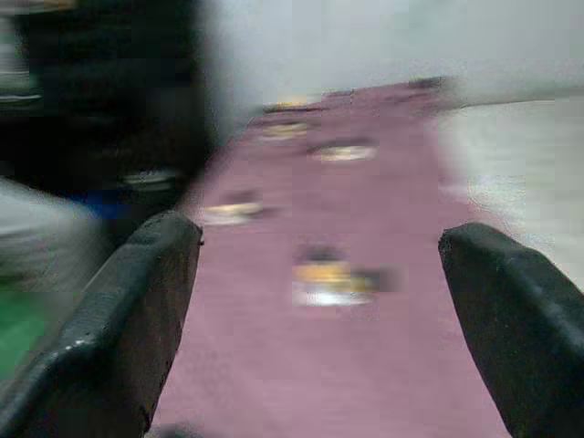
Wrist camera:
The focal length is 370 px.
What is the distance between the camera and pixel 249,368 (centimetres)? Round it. 43 centimetres.
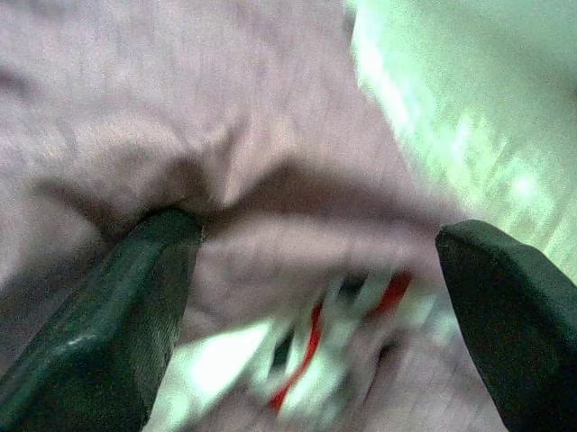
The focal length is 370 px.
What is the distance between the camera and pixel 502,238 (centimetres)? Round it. 8 centimetres.
